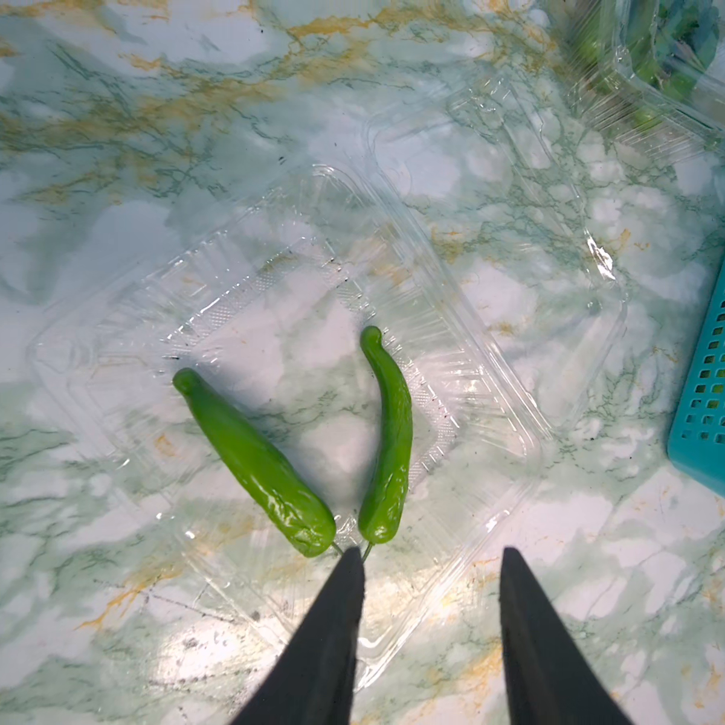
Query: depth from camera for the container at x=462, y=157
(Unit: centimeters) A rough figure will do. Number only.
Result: 24
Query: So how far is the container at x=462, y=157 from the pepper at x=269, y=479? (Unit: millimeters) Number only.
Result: 194
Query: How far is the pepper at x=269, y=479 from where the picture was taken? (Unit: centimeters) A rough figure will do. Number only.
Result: 18
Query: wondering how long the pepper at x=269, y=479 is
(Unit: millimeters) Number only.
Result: 102
